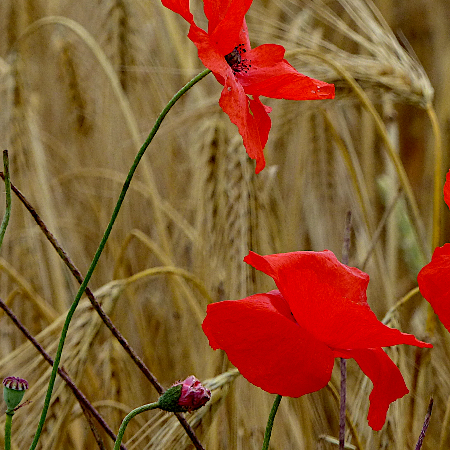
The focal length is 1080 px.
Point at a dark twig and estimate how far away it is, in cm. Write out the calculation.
Location: (348, 236)
Endpoints: (345, 265), (349, 210)
Apparent size = √((349 - 345)² + (265 - 210)²) = 55 px
Actual size ≈ 1.9 cm
Depth = focal length × actual size / apparent size = 1080 × 1.9 / 55 = 37.3 cm
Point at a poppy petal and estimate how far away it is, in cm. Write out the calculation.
Location: (331, 309)
Endpoints: (246, 258), (430, 346)
Apparent size = √((430 - 246)² + (346 - 258)²) = 204 px
Actual size ≈ 5.7 cm
Depth = focal length × actual size / apparent size = 1080 × 5.7 / 204 = 30.2 cm
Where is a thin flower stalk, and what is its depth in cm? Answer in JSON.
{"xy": [104, 319], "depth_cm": 32.9}
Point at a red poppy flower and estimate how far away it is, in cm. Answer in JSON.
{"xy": [236, 46], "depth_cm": 35.6}
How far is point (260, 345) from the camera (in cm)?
30.6
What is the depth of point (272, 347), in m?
0.306
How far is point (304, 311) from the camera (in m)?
0.305
